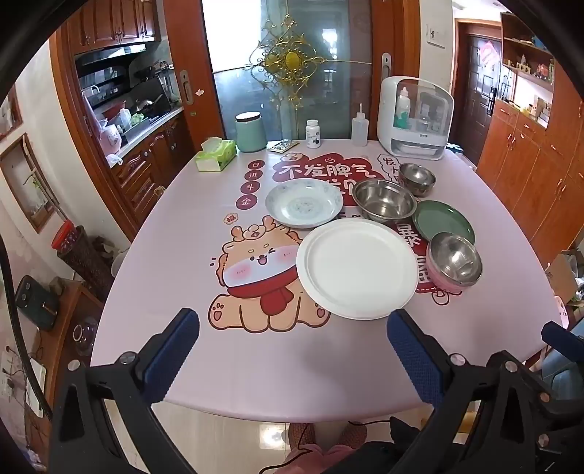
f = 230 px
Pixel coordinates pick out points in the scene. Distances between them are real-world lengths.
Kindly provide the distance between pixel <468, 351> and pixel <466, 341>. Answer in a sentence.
The Euclidean distance from pixel <468, 351> to pixel <466, 341> measures 0.020 meters.
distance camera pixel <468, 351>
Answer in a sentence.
The depth at pixel <468, 351> is 0.264 meters.
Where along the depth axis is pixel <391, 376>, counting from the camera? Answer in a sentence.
Relative to the camera, pixel <391, 376> sits at a depth of 0.269 meters.
